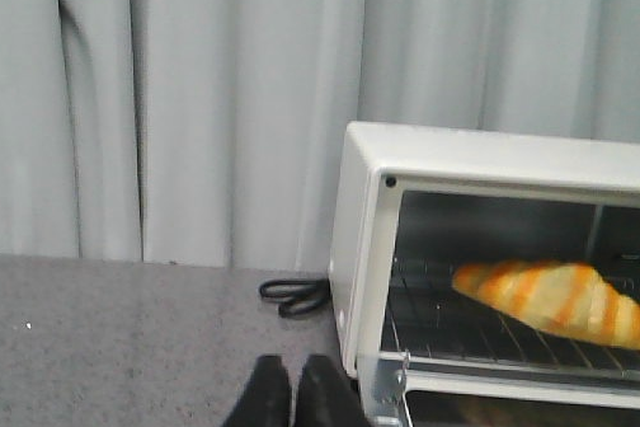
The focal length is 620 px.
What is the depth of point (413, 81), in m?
0.717
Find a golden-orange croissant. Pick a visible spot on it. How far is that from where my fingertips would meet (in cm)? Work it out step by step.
Where the fingertips would meet: at (294, 400), depth ≈ 11.6 cm
Golden-orange croissant: at (563, 299), depth ≈ 46.9 cm
Forward = object depth - fingertip depth = 46.9 - 11.6 = 35.3 cm
Right of the fingertips ≈ 19.9 cm
Down from the fingertips ≈ 2.4 cm
Straight-line distance = √(forward² + right² + down²) = √(35.3² + 19.9² + 2.4²) = 40.6 cm
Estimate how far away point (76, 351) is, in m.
0.551
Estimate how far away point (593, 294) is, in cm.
46.8
